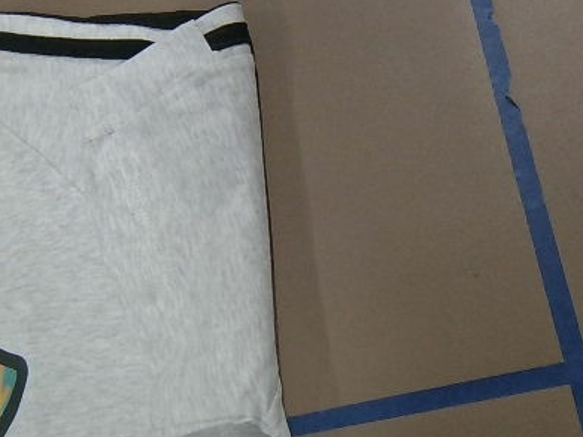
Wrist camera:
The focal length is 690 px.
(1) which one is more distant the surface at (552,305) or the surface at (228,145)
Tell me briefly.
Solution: The surface at (228,145) sits farther back.
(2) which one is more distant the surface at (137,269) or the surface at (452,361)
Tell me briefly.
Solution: The surface at (137,269) sits farther back.
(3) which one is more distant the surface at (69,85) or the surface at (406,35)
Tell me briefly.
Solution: The surface at (69,85) sits farther back.
